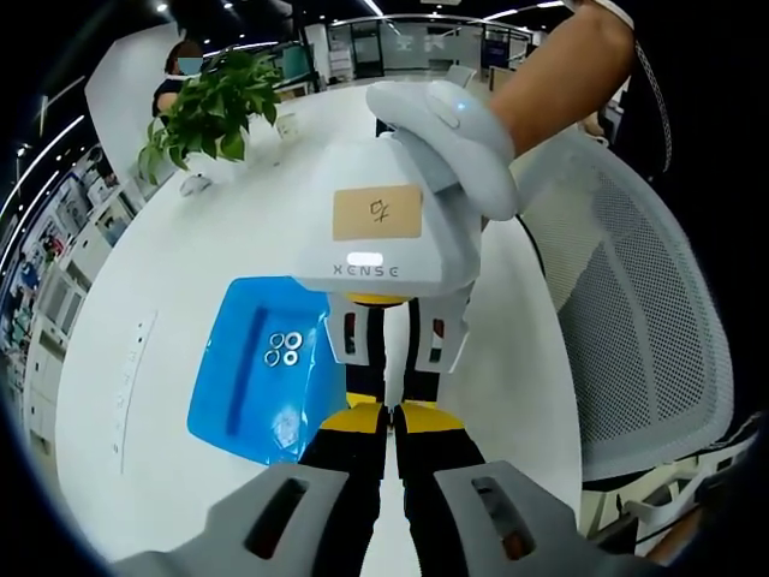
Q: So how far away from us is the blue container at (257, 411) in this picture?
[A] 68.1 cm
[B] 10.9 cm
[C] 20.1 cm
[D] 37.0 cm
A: C
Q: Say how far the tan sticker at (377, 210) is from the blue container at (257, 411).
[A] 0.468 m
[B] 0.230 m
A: B
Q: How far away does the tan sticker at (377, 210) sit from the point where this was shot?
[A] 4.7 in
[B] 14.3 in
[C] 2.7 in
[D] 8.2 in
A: C
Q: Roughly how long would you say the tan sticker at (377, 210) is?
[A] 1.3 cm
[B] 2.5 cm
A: B
